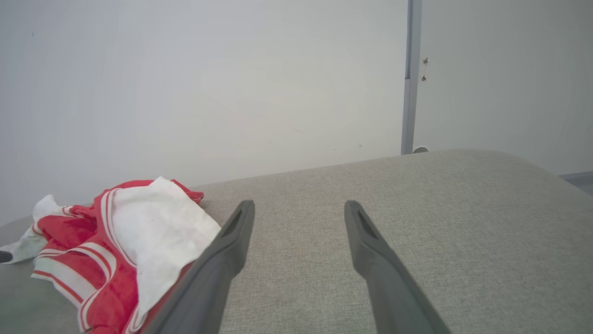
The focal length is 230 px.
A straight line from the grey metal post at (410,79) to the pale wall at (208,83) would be 0.46 meters long.
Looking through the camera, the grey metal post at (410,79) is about 0.53 meters away.
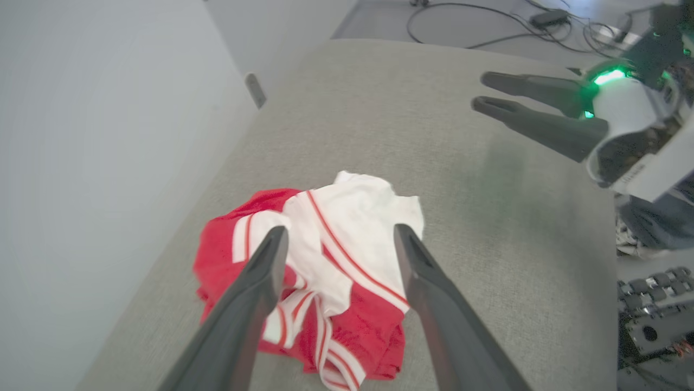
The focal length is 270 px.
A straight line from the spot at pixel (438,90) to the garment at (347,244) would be 0.30 meters long.
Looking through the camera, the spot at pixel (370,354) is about 0.21 meters away.
